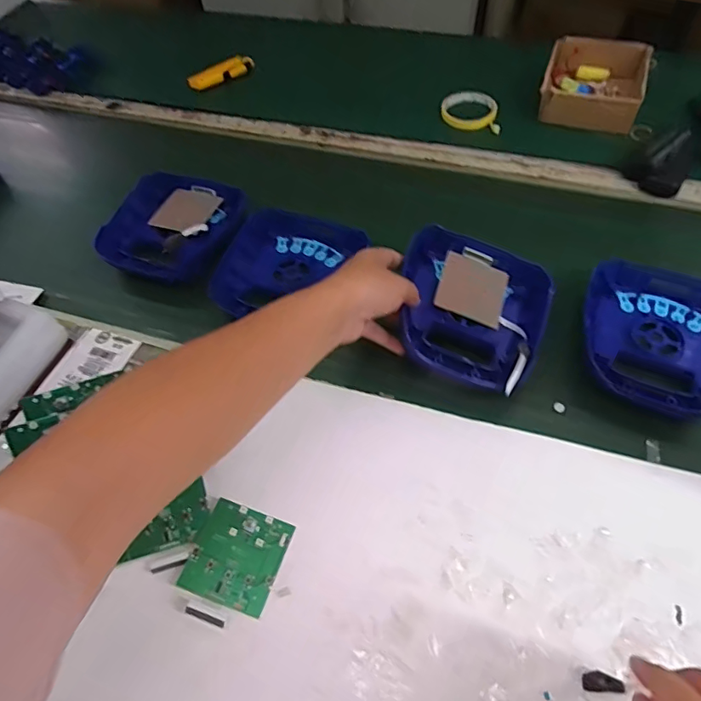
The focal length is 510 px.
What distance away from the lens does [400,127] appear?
1119 mm

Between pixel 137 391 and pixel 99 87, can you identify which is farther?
pixel 99 87

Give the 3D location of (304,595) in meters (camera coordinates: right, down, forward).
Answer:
(-0.038, 0.202, 0.422)

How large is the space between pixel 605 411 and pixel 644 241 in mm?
366

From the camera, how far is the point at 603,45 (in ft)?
2.660

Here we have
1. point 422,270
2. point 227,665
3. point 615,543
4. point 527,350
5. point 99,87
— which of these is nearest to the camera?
point 227,665

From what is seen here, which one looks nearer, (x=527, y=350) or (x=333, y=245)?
(x=527, y=350)

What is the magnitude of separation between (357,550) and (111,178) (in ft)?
2.724

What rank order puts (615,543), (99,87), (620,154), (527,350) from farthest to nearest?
(99,87) → (620,154) → (527,350) → (615,543)

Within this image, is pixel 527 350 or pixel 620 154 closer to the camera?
pixel 527 350

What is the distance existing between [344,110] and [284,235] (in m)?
0.544

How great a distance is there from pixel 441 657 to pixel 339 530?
0.125m

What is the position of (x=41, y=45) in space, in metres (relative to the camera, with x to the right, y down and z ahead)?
(-0.634, -0.626, 1.047)

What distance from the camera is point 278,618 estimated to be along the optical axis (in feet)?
1.353

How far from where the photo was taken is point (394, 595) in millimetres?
419

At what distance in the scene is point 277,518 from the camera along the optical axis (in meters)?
0.460

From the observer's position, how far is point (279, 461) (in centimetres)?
48.8

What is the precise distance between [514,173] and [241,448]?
53.8cm

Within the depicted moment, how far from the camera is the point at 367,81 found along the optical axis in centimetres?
105.5

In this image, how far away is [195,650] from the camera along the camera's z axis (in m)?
0.393

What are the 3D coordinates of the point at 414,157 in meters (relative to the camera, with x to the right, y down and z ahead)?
(0.096, -0.289, 0.764)

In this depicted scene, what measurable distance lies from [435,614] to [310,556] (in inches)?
4.41

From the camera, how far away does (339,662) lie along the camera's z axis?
0.393 meters
